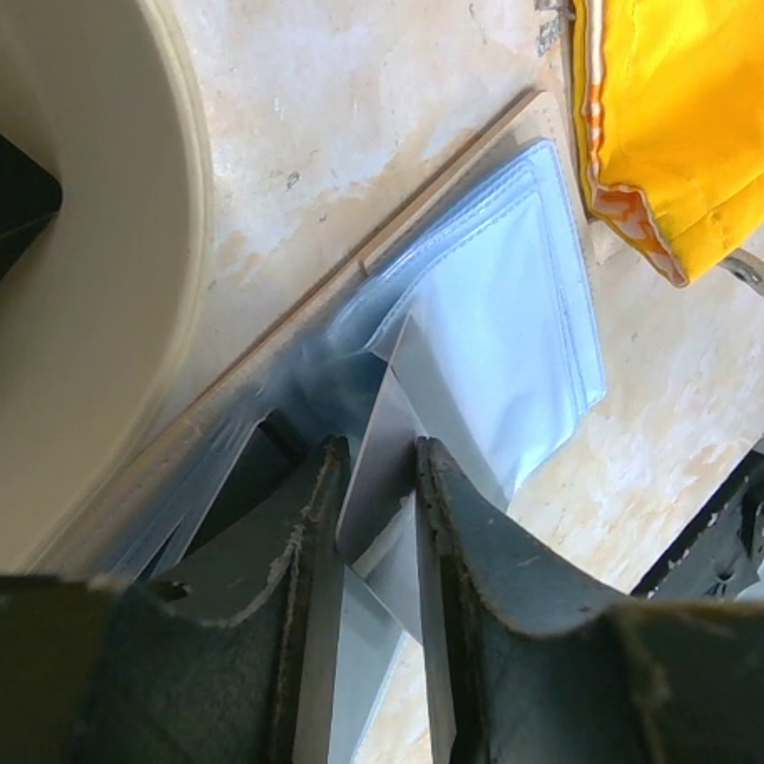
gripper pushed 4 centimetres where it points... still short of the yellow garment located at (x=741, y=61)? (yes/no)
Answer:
Yes.
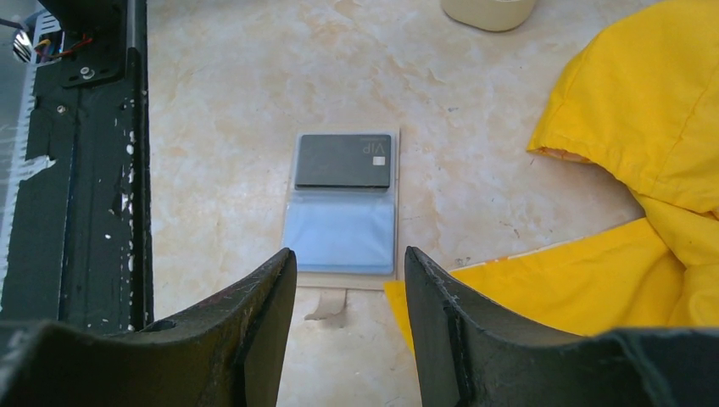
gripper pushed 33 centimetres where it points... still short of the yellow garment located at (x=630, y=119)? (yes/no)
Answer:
No.
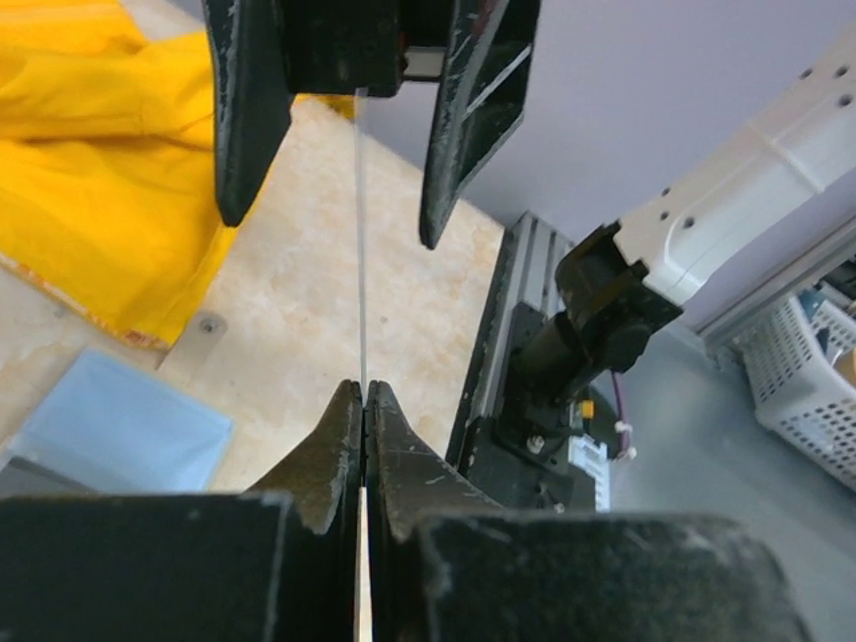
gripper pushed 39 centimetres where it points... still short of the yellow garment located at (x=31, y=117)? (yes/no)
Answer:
No.
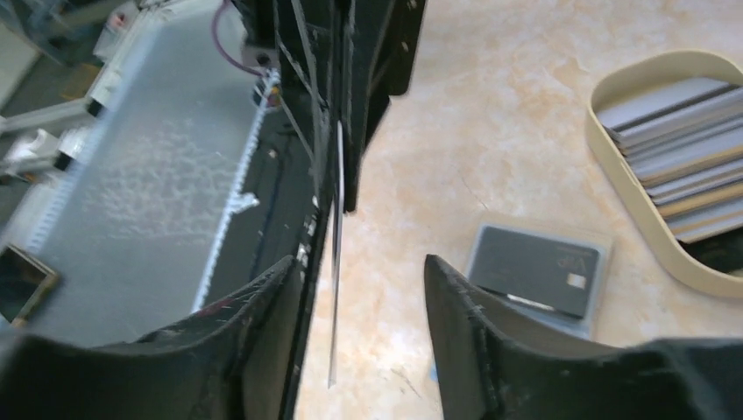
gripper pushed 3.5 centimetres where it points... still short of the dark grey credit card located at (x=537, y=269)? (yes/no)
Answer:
Yes.
